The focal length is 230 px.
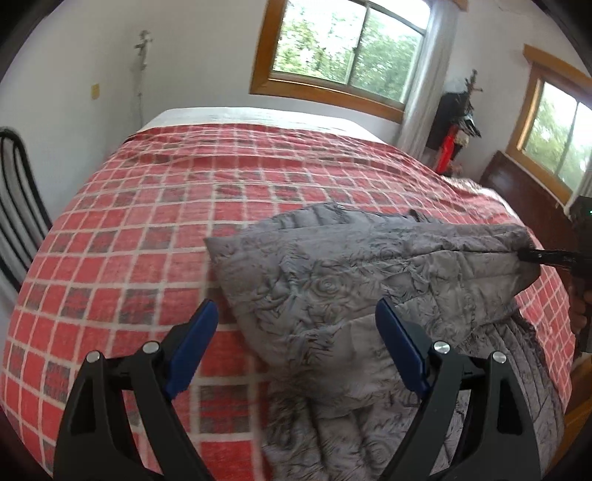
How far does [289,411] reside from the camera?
129 millimetres

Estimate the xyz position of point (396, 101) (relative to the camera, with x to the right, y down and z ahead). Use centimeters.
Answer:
(99.6, -141.4, 178.1)

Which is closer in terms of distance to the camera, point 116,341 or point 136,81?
point 116,341

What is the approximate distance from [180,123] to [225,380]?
0.78 metres

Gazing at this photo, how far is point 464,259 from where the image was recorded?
0.649 feet

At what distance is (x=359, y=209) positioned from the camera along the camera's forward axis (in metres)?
0.38

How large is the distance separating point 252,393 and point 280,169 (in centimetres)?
39.4

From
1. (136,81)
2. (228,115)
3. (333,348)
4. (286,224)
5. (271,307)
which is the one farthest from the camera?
(136,81)

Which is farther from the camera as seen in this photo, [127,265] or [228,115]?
[228,115]

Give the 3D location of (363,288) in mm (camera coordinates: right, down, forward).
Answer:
(51, 35, 167)

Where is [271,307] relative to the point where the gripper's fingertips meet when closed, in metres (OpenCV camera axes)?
(-0.018, 0.012, 0.030)

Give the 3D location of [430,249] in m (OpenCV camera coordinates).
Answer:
(0.134, 0.006, 0.200)

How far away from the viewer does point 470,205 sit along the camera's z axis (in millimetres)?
576

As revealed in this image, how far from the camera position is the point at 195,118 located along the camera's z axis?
2.244ft

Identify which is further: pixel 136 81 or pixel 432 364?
pixel 136 81

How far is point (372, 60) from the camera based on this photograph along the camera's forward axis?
58.18 inches

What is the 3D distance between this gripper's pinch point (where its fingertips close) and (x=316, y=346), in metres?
0.04

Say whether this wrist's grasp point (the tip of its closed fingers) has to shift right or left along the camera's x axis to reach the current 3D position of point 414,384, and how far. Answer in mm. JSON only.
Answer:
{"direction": "right", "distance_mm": 41}

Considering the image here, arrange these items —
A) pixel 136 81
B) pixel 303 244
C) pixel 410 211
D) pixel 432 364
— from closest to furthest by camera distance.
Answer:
pixel 432 364, pixel 303 244, pixel 410 211, pixel 136 81

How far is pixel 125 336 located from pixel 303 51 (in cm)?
204.1

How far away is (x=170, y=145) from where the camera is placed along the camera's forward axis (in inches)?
18.17

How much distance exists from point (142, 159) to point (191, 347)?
502mm

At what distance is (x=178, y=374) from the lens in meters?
0.06

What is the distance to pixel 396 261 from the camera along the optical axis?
0.609 feet

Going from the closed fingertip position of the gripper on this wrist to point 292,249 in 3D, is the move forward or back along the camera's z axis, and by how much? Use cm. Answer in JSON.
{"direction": "forward", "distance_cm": 6.1}

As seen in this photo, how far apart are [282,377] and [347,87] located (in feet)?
7.04

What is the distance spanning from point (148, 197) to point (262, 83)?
159.5 cm
